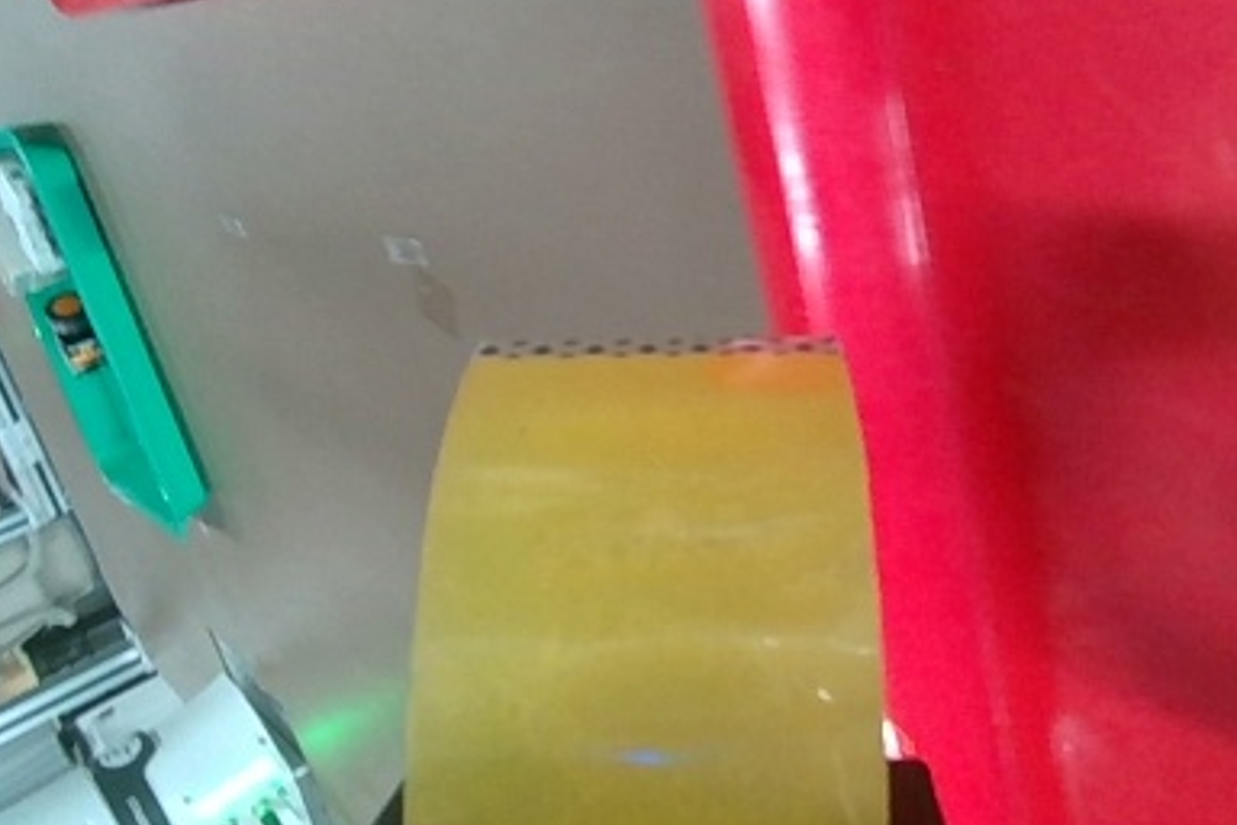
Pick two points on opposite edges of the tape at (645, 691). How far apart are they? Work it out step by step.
Physical span ≈ 4.9 cm
Edge pixels: (408, 755), (881, 739)
Span in pixels = √((881 - 408)² + (755 - 739)²) = 473 px
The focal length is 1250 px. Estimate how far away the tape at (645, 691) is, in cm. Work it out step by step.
Depth = focal length × physical span / span in pixels = 1250 × 4.9 / 473 = 12.9 cm
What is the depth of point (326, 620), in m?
0.859
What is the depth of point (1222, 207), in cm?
22.3
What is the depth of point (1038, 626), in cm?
30.5
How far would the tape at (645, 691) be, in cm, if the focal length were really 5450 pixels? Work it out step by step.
Depth = focal length × physical span / span in pixels = 5450 × 4.9 / 473 = 56.5 cm
